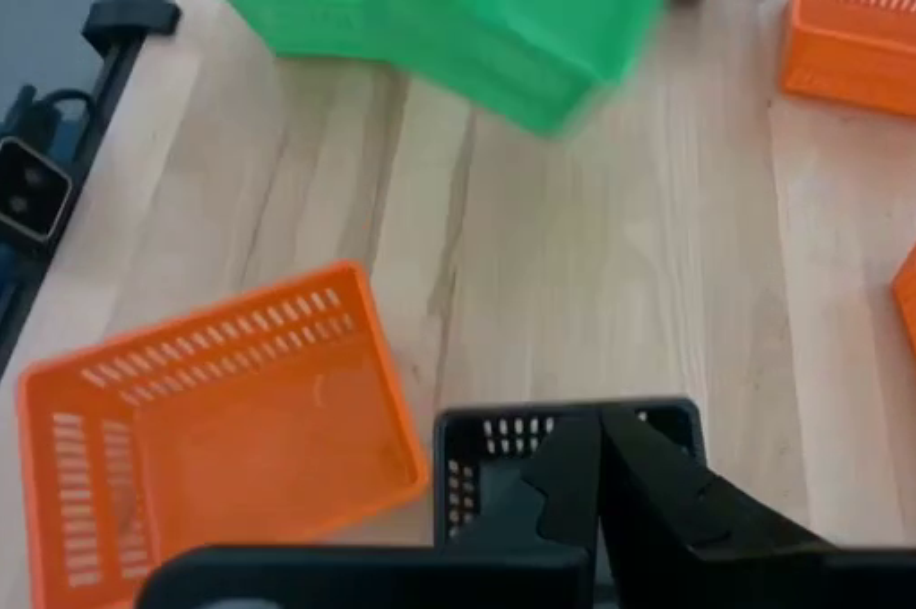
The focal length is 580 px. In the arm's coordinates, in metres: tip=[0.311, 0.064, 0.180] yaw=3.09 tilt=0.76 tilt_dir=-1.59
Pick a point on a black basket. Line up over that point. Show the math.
Black basket: at (488, 437)
Going straight down, the gripper lands at: (575, 516)
Offset right in the picture ≈ -0.037 m
Offset up in the picture ≈ 0.028 m
Picture right, in the arm's axes = (cos(yaw), sin(yaw)) = (cos(3.09), sin(3.09)) = (-0.999, 0.052)
Picture up, in the arm's axes = (-sin(yaw), cos(yaw)) = (-0.052, -0.999)
Move = offset right × picture right + offset up × picture up = -0.037 × (-0.999, 0.052) + 0.028 × (-0.052, -0.999) = (0.036, -0.030) m
New position = tip + move = (0.311, 0.064) + (0.036, -0.030) = (0.347, 0.034) m
Length of the move = √(0.036² + (-0.030)²) = 0.047 m
Already lined up (within 0.02 m)? 0.047 ≥ 0.02, so no
